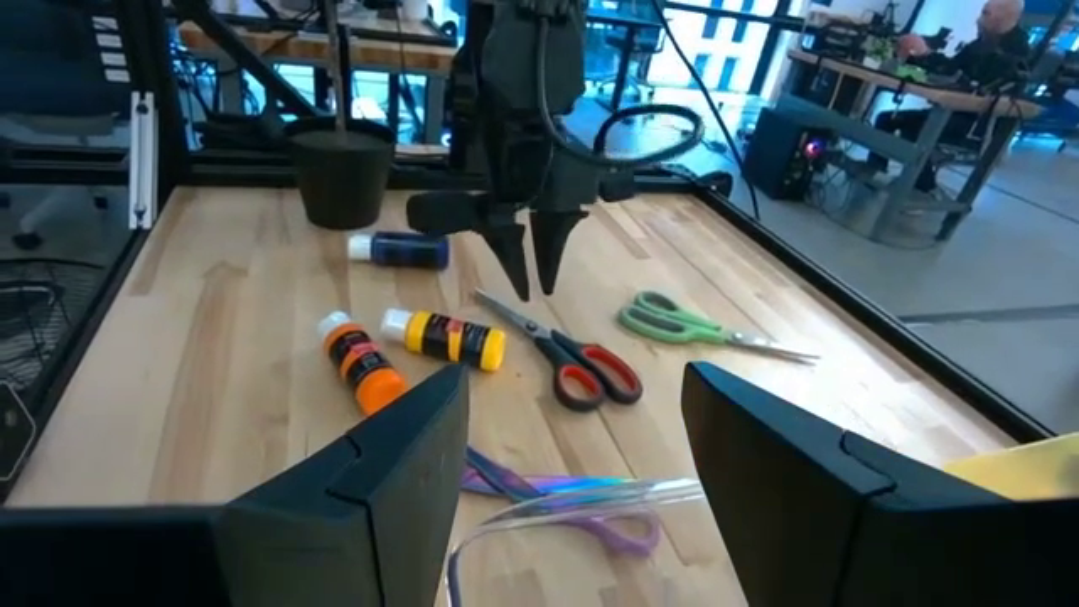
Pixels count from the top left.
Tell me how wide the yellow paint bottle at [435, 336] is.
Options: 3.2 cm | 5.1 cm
3.2 cm
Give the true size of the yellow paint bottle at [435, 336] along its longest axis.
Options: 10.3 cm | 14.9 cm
10.3 cm
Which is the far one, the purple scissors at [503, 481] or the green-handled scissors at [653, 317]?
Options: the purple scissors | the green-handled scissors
the green-handled scissors
